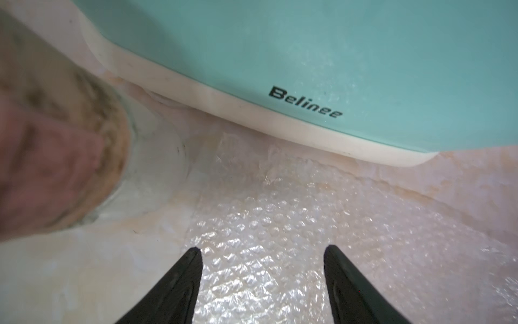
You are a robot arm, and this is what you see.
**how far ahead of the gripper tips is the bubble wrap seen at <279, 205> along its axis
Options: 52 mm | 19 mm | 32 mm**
52 mm

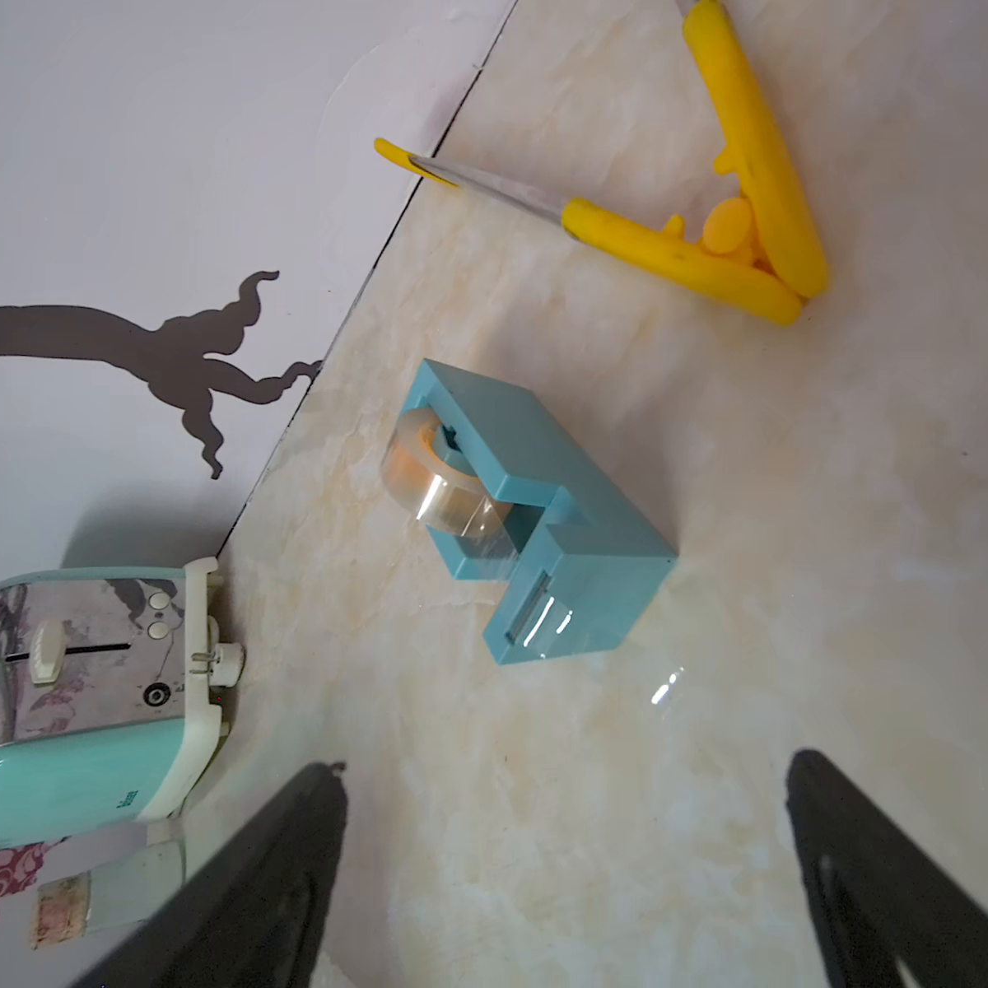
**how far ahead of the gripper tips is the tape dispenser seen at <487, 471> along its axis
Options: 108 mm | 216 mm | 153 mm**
108 mm

